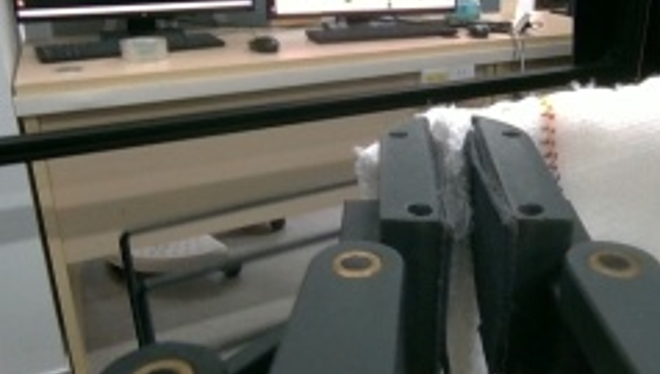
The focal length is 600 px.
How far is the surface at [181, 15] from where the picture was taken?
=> 166.2 centimeters.
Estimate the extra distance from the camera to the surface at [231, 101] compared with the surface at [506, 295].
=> 129.7 centimeters.
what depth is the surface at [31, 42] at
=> 154.0 centimeters.
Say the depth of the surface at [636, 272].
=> 6.5 centimeters.
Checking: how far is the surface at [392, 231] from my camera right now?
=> 8.0 centimeters.
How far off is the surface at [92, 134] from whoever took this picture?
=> 99.6 centimeters.
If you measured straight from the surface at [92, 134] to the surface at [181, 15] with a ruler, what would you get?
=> 77.2 centimeters.
